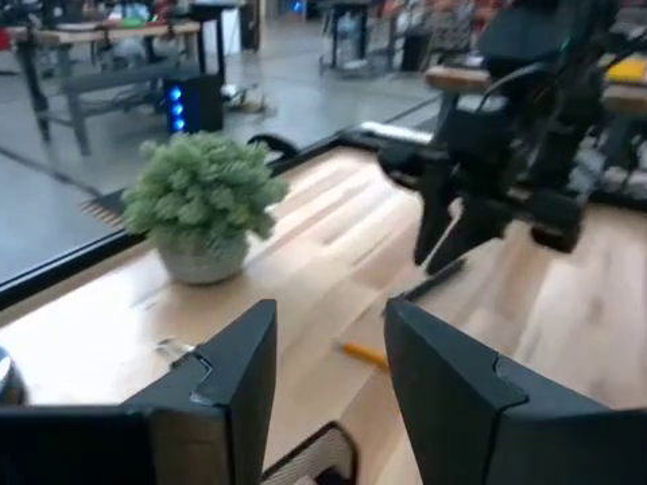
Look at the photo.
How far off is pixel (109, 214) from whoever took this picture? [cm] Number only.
243.3
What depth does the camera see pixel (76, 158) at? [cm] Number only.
318.9
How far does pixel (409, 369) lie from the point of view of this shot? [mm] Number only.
88
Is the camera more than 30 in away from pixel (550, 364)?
No.
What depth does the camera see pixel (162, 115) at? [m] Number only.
4.168
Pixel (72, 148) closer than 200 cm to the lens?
No.
